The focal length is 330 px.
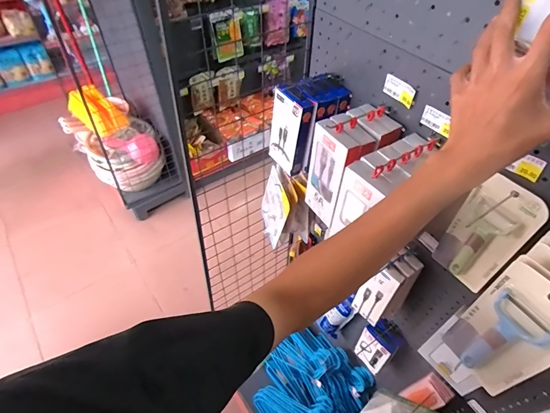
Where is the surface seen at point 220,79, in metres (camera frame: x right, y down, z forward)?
(-0.340, -0.786, 2.074)

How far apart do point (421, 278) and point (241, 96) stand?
1904 mm

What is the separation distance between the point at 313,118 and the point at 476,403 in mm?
684

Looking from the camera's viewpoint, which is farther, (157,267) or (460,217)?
(157,267)

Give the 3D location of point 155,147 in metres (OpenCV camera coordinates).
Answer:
(-0.660, -0.327, 1.849)

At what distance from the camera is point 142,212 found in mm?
2023

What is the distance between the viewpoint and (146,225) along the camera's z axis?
6.751 ft

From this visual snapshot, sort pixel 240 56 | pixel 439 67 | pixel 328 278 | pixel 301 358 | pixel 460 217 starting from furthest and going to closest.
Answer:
1. pixel 240 56
2. pixel 301 358
3. pixel 460 217
4. pixel 439 67
5. pixel 328 278

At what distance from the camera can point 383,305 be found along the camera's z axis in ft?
2.186

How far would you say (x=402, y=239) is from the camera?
349 mm

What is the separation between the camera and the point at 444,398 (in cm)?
70.9

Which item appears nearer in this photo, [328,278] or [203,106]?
[328,278]

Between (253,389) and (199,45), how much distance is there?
1.742 meters

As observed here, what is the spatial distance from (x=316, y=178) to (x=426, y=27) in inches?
10.79

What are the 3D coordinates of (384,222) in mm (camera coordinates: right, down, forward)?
(115, 17, 348)

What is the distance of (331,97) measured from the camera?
59.0 centimetres

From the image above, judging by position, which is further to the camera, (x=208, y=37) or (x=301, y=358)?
(x=208, y=37)

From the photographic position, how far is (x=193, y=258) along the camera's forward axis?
215.4 cm

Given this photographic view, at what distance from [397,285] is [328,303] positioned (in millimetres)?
300

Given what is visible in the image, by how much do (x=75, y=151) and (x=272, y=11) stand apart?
1.405 metres

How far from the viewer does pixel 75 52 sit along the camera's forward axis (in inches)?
72.64

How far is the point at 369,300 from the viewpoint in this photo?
2.290 feet

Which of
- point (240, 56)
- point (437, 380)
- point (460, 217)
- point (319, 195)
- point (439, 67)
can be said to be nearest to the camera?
point (439, 67)
